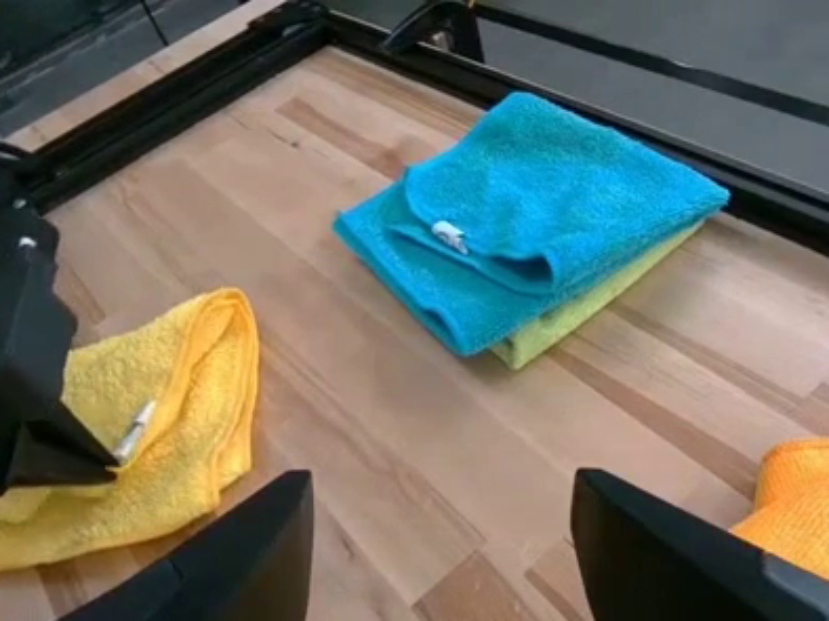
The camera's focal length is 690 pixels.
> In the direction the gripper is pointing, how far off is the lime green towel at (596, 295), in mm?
254
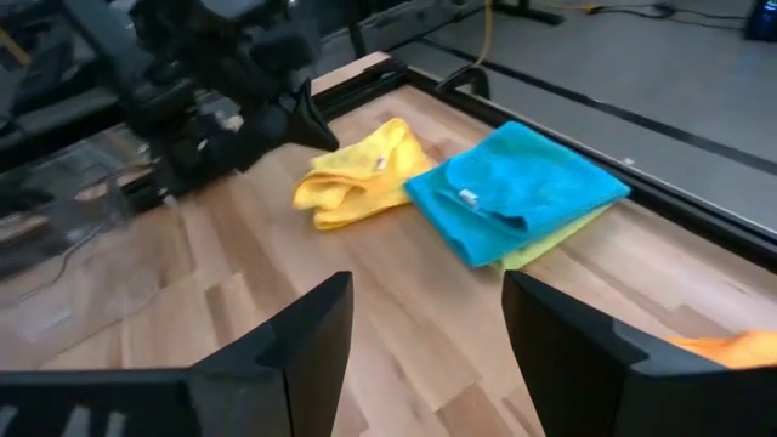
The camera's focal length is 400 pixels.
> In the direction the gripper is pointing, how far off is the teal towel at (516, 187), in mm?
281
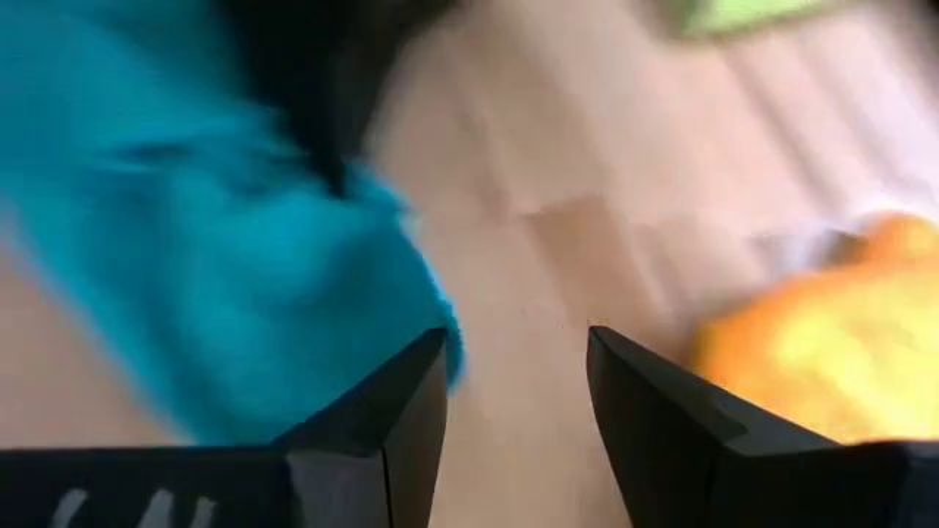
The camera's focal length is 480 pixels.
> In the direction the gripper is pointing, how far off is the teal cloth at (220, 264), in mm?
57
